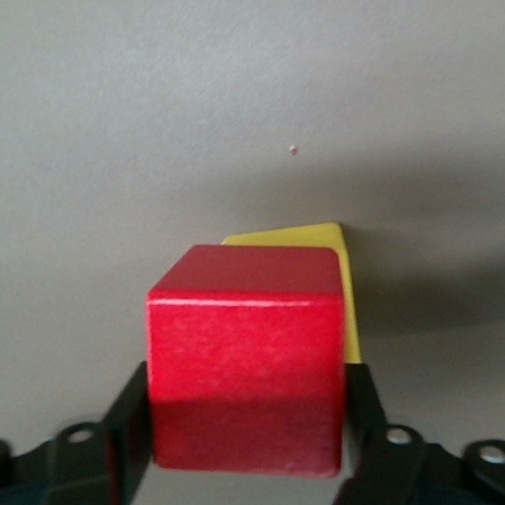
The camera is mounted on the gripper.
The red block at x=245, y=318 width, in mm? approximately 50 mm
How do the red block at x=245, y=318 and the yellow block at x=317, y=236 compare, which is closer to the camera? the red block
